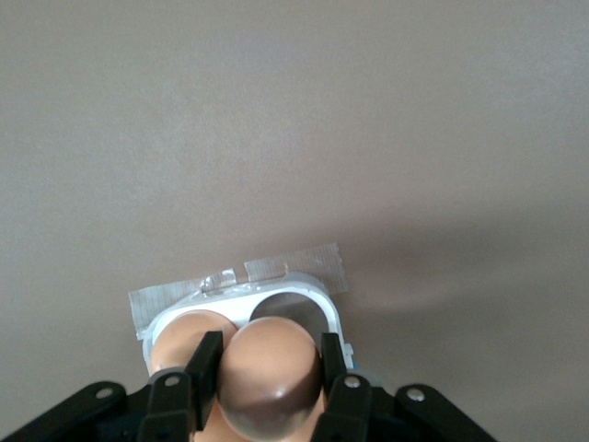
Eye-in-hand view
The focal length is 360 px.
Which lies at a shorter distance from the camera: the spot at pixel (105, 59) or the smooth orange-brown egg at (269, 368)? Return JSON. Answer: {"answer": "smooth orange-brown egg at (269, 368)"}
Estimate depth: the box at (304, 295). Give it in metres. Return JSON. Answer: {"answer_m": 0.185}
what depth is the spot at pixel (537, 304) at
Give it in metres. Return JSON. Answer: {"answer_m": 0.213}
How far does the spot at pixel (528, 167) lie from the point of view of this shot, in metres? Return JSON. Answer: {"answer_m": 0.207}
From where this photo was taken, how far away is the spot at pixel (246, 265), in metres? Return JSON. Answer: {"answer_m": 0.215}
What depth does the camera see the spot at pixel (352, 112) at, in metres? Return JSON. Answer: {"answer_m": 0.208}
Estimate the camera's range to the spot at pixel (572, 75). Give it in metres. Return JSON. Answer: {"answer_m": 0.203}
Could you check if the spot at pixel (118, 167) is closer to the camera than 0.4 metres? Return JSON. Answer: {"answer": true}
